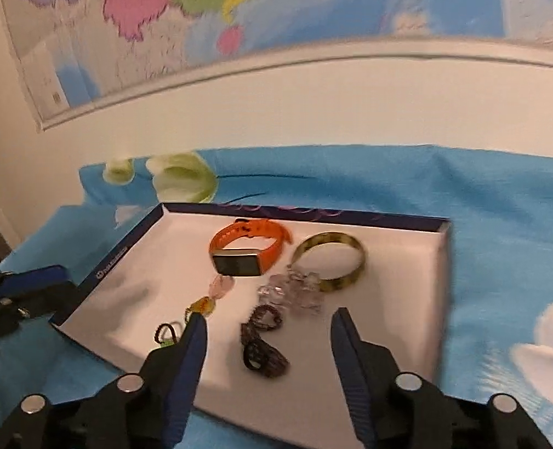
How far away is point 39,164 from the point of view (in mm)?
655

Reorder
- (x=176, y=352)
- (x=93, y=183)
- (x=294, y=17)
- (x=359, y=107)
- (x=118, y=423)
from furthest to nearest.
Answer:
(x=93, y=183) > (x=359, y=107) > (x=294, y=17) > (x=176, y=352) > (x=118, y=423)

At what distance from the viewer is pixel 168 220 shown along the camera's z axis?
0.37 m

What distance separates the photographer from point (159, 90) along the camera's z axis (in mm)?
397

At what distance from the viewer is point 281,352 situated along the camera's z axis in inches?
8.33

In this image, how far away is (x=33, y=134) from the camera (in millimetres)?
595

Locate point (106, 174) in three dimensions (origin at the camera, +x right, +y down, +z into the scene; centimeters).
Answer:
(-28.8, -8.6, 51.5)

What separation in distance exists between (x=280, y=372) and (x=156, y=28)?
39.1cm

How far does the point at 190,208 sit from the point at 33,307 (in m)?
0.21

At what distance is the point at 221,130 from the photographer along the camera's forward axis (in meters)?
0.40

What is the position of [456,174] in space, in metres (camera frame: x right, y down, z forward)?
(0.172, -0.049, 0.287)

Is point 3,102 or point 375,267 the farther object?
point 3,102

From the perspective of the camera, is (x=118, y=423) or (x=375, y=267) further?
(x=375, y=267)

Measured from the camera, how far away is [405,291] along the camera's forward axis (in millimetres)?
228

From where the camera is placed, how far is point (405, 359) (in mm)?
185

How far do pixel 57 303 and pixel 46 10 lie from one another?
511mm

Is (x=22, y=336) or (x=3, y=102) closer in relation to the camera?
(x=22, y=336)

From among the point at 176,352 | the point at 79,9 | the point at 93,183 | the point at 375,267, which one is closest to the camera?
the point at 176,352

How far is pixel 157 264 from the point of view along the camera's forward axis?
0.32 meters

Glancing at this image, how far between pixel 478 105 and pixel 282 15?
20.6 centimetres

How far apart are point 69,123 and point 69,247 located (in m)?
0.27

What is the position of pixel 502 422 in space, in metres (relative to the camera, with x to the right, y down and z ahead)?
(0.053, 0.045, 0.054)

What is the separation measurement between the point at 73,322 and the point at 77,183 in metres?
0.47
